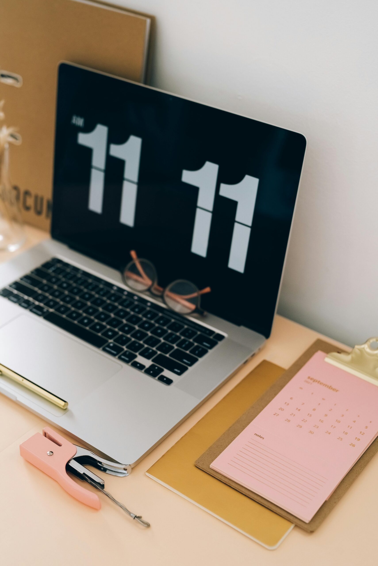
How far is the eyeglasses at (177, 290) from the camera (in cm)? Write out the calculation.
Opposite edges: (123, 272), (204, 312)
Real size ≈ 14.4 cm
Size in the image = √((204 - 123)² + (312 - 272)²) = 90 px
Focal length ≈ 550 px
Depth = focal length · real size / size in the image = 550 · 14.4 / 90 = 88.0 cm
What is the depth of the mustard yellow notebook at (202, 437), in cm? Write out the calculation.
Opposite edges: (283, 368), (198, 506)
Real size ≈ 18.2 cm
Size in the image = √((283 - 198)² + (506 - 368)²) = 162 px
Depth = focal length · real size / size in the image = 550 · 18.2 / 162 = 61.8 cm
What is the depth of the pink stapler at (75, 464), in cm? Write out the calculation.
Opposite edges: (20, 444), (149, 527)
Real size ≈ 17.1 cm
Size in the image = √((149 - 20)² + (527 - 444)²) = 153 px
Depth = focal length · real size / size in the image = 550 · 17.1 / 153 = 61.5 cm
